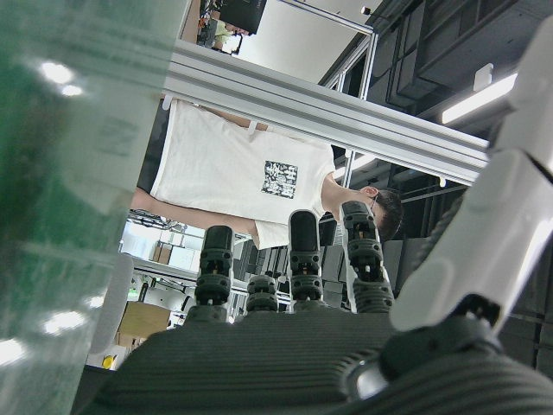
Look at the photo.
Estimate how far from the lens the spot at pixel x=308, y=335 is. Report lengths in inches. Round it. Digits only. 4
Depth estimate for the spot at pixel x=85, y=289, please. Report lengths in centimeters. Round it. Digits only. 18
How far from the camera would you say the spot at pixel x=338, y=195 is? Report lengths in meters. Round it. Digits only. 1.32
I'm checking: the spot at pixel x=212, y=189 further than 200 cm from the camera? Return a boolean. false
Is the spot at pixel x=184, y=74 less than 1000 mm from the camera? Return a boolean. true
